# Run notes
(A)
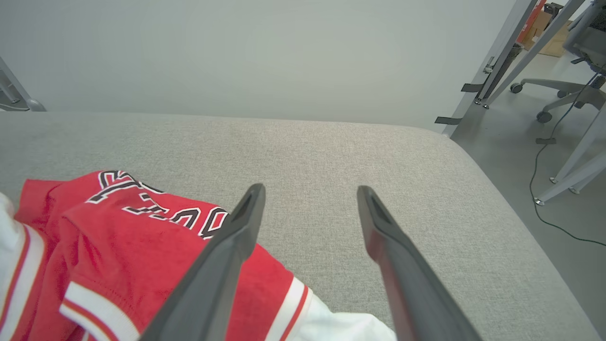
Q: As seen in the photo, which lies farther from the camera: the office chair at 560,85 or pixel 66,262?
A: the office chair at 560,85
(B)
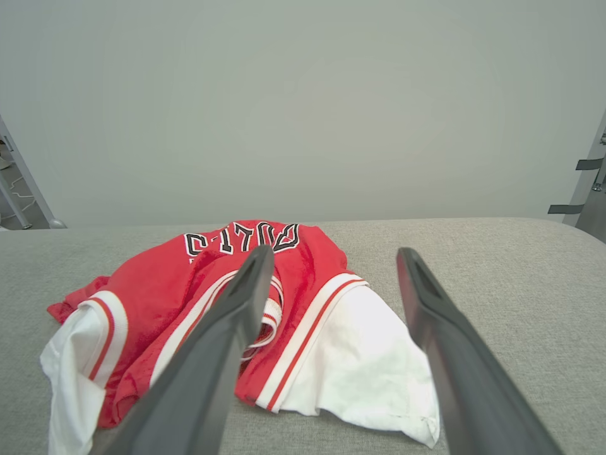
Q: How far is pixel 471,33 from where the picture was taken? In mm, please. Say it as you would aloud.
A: four hundred twenty-eight millimetres
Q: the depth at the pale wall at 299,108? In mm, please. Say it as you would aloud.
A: five hundred twenty-eight millimetres
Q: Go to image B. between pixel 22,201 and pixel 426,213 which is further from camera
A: pixel 22,201
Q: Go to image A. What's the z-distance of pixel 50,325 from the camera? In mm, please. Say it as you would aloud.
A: one hundred thirty-five millimetres
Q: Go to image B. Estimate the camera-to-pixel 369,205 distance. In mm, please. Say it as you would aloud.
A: six hundred millimetres
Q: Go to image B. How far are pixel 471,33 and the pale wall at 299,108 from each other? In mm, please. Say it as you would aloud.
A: two hundred eighty-one millimetres
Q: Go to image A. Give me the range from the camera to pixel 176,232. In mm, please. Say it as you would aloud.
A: one hundred seventy-one millimetres
